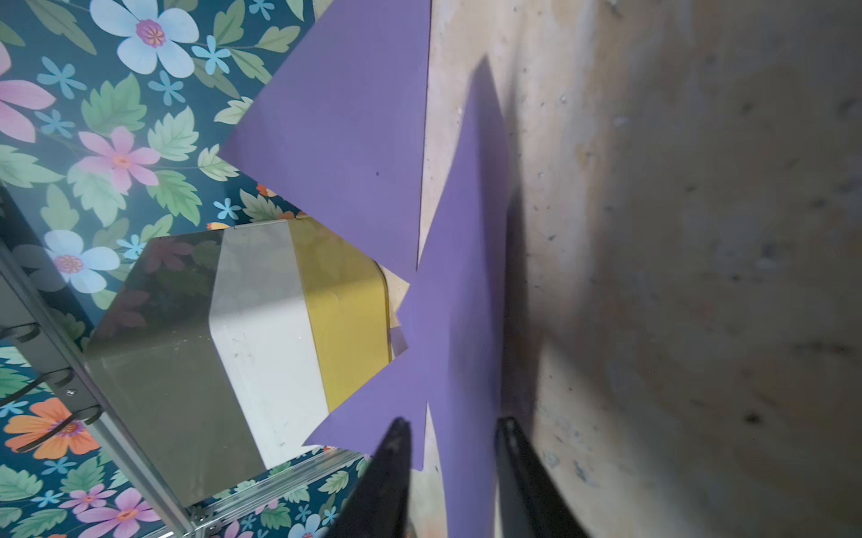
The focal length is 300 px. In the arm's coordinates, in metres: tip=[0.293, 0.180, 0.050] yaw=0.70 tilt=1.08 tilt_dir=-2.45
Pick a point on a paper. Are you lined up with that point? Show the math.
Paper: pixel (327, 139)
Spot straight below the gripper: (553, 378)
Error right in the picture ≈ -0.112 m
Error up in the picture ≈ 0.072 m
Picture right, in the arm's axes = (cos(yaw), sin(yaw)) = (cos(0.70), sin(0.70)) = (0.765, 0.644)
Picture up, in the arm's axes = (-sin(yaw), cos(yaw)) = (-0.644, 0.765)
Move = error right × picture right + error up × picture up = -0.112 × (0.765, 0.644) + 0.072 × (-0.644, 0.765) = (-0.132, -0.017) m
Goal = tip + move = (0.293, 0.180) + (-0.132, -0.017) = (0.161, 0.163) m
Distance to move = √((-0.132)² + (-0.017)²) = 0.133 m
Lined up (within 0.02 m)? 0.133 ≥ 0.02, so no
